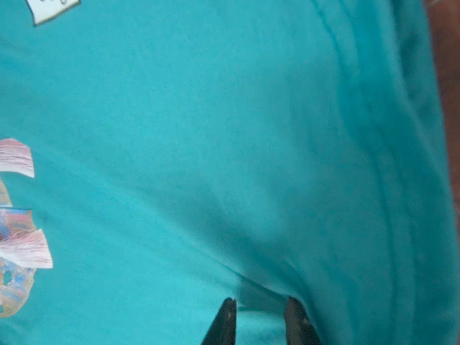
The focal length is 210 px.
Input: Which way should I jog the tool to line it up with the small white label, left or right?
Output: left
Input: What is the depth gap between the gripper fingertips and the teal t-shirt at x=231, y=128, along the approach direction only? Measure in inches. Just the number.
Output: 1.1
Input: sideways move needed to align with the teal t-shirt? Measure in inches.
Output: left: 0.4
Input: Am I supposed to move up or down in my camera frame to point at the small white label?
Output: up
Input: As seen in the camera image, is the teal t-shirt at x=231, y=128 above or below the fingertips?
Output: above
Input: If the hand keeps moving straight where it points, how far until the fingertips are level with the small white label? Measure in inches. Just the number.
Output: 2.5
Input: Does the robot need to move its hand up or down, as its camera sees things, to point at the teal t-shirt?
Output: up
